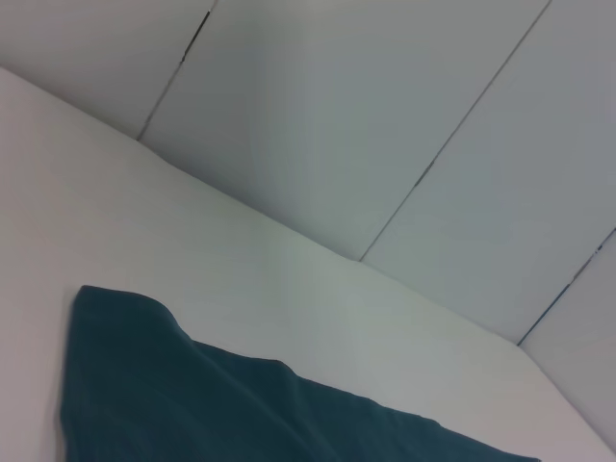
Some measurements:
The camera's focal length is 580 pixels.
Between the spot at pixel (316, 426) and the panelled white wall at pixel (384, 115), which is nearer the lens?
The spot at pixel (316, 426).
closer to camera: the shirt at pixel (240, 414) or the spot at pixel (111, 282)?
The shirt at pixel (240, 414).
How much further from the lens than the spot at pixel (115, 235) is the spot at pixel (480, 355)? Give it in millimeters.
Approx. 364 mm.
I want to know how far the spot at pixel (49, 214) is from the camera. Give it in millimeters.
Approx. 496 mm.
Is the spot at pixel (566, 435) at a shallower depth than the spot at pixel (602, 270)? Return a boolean.
True
Work out how far the panelled white wall at pixel (384, 115) is from the shirt at pixel (240, 414). Give it in millimeters.
Approx. 569 mm.
Now find how far the spot at pixel (49, 214) is from the spot at pixel (111, 282). Give it in millimeters.
Approx. 90 mm.
